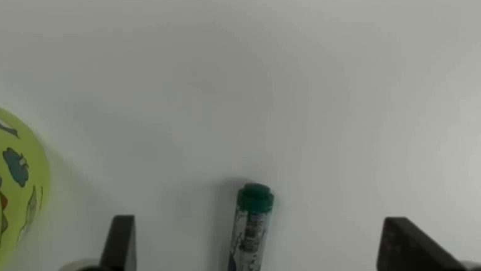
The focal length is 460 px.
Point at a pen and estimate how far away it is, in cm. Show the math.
Location: (247, 257)
Endpoints: (229, 254), (262, 260)
Size in the image = √((262 - 229)² + (260 - 254)²) = 34 px
Real size ≈ 1.9 cm
Distance from the camera = focal length × real size / size in the image = 460 × 1.9 / 34 = 25.7 cm
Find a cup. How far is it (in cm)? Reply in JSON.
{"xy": [5, 170], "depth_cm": 19.5}
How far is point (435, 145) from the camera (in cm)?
26.0
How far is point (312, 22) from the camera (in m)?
0.239
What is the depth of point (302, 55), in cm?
24.3
